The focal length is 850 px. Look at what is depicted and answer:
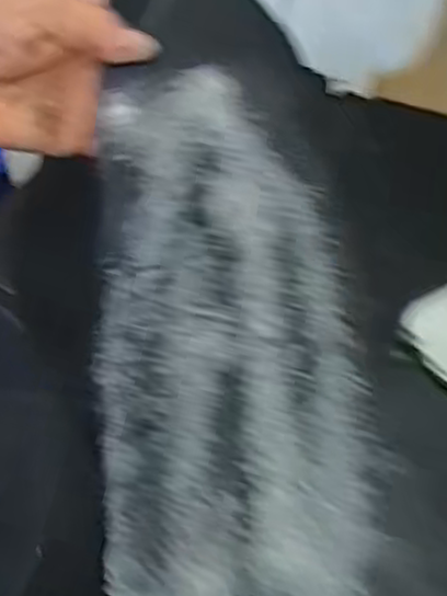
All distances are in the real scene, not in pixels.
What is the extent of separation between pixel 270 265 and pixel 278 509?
9.1cm

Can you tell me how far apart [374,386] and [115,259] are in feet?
0.341

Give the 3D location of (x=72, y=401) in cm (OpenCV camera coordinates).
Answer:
(-7.0, 4.8, 40.1)

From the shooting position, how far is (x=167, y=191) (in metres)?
0.319

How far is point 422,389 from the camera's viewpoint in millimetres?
311

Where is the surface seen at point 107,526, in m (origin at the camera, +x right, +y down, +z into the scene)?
(-0.035, 0.069, 0.266)

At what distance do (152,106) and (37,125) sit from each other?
7.8 centimetres

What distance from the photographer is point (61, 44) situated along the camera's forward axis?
372 millimetres

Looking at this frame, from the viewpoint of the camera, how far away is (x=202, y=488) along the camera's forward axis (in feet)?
0.900

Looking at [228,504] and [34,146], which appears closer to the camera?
[228,504]

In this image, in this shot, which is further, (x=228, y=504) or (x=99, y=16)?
(x=99, y=16)

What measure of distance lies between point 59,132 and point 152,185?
0.102 metres

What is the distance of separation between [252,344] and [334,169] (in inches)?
3.75

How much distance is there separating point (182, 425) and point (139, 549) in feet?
0.134

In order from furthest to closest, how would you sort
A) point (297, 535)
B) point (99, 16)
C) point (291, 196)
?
point (99, 16)
point (291, 196)
point (297, 535)

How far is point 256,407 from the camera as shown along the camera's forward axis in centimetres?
29.1

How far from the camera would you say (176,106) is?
34.5cm

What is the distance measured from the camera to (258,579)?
0.847 feet

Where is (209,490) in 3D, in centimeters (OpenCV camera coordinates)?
(-0.4, 6.1, 27.4)

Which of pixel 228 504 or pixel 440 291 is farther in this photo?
pixel 440 291

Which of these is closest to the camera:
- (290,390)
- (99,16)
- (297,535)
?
(297,535)

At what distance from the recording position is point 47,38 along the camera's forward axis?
14.46 inches

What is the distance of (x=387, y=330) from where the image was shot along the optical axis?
0.333 meters
